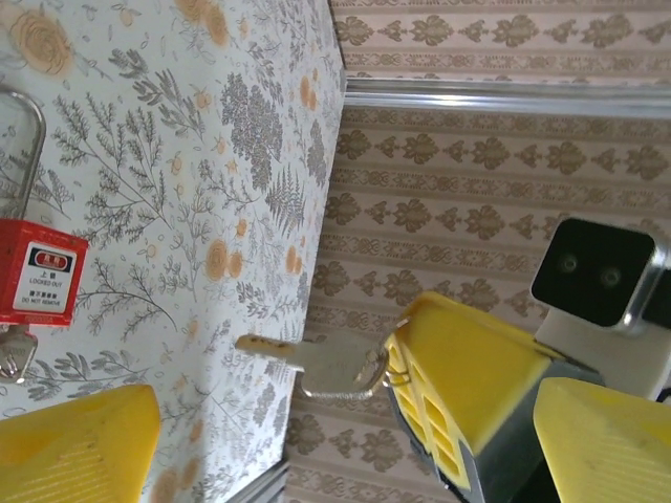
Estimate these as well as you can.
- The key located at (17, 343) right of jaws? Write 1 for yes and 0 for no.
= 0
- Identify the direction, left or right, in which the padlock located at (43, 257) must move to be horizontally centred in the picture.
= right
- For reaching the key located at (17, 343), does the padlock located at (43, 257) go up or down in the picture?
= down
